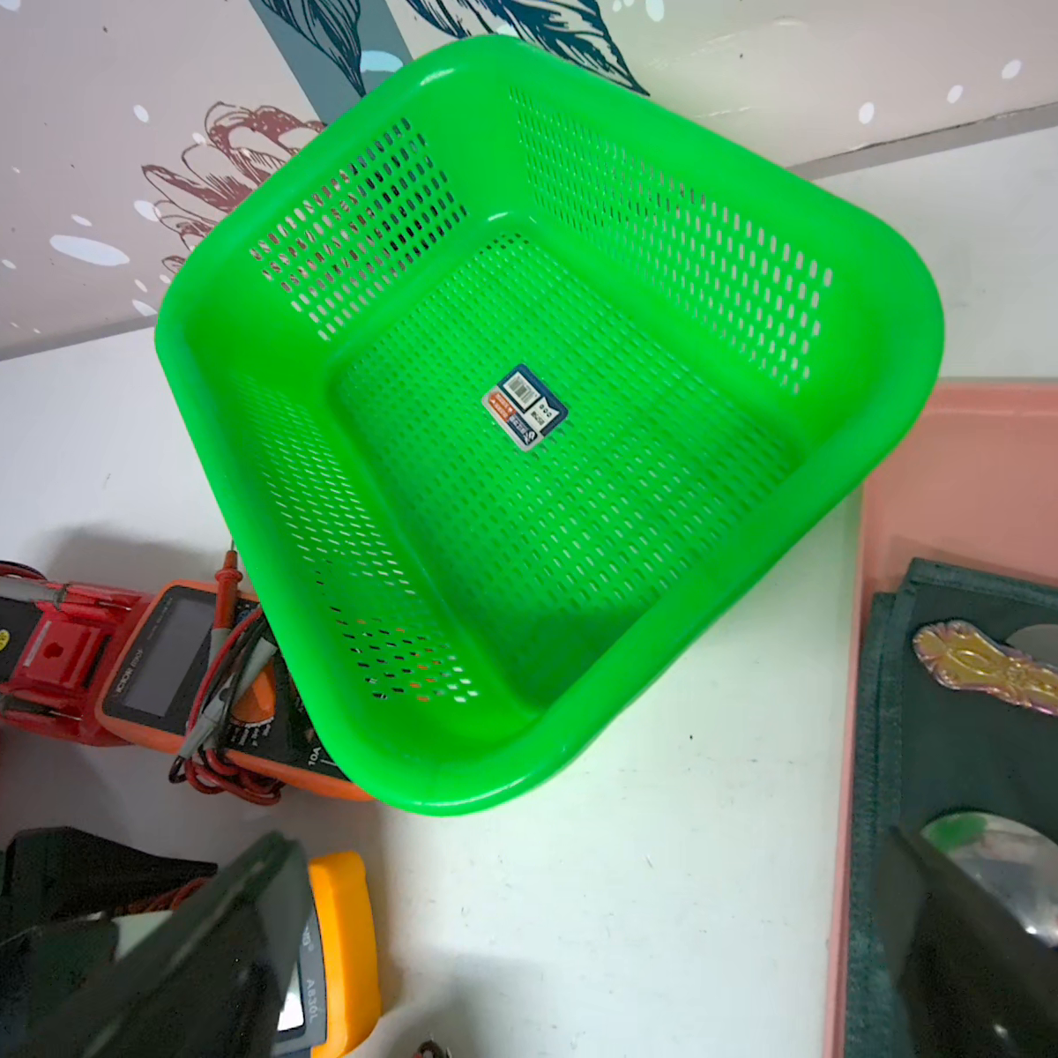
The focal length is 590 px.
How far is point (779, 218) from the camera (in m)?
0.24
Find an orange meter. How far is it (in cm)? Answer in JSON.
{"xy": [194, 660], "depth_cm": 30.8}
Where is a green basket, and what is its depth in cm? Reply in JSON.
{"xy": [680, 237], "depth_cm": 30.4}
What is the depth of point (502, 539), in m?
0.33
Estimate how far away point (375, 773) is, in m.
0.20
